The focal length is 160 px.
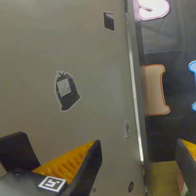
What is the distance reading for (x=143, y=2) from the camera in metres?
0.709

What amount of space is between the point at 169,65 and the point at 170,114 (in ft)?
0.970

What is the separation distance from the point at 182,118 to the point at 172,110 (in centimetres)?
7.6

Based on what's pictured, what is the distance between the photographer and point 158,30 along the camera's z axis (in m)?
0.711

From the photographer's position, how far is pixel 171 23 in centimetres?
66.3

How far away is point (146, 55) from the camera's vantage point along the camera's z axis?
0.774 meters

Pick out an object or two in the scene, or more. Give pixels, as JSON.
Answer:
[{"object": "small dark square tag", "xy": [108, 21]}, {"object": "dark sticker", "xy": [66, 91]}]

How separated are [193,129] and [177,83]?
0.305m

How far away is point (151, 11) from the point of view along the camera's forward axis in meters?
0.701

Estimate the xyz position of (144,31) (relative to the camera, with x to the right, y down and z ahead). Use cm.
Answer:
(22.8, -39.8, 75.0)

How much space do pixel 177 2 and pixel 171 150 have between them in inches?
37.43

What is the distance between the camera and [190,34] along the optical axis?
2.063 ft

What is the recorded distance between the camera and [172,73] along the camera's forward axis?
728 millimetres

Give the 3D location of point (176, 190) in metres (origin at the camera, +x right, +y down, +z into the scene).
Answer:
(0.299, 0.490, 0.543)

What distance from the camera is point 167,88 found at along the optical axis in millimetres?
762
